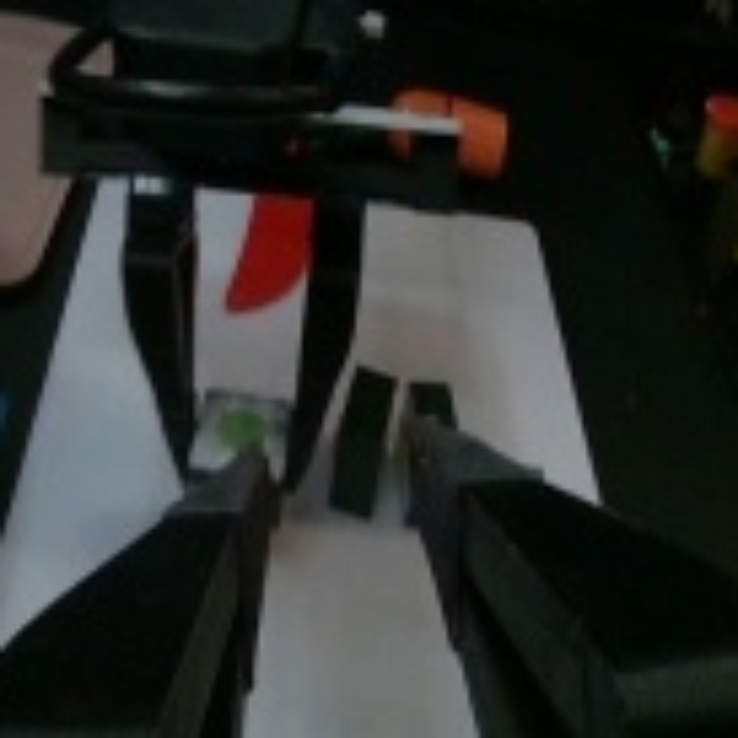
For my depth test, please say which of the spot at [401, 670] and the spot at [595, 121] is the farther object. Answer in JSON.
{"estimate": "spot at [595, 121]"}
What's the straight distance from the spot at [708, 428] over to the spot at [412, 51], in cm? Answer in JSON.
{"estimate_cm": 32.4}
Answer this for the image: the spot at [347, 697] closer to the camera than the spot at [390, 503]? Answer in JSON.
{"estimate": true}
Work out which of the spot at [293, 600] and the spot at [412, 51] is closer to the camera. Answer in JSON.
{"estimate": "spot at [293, 600]"}
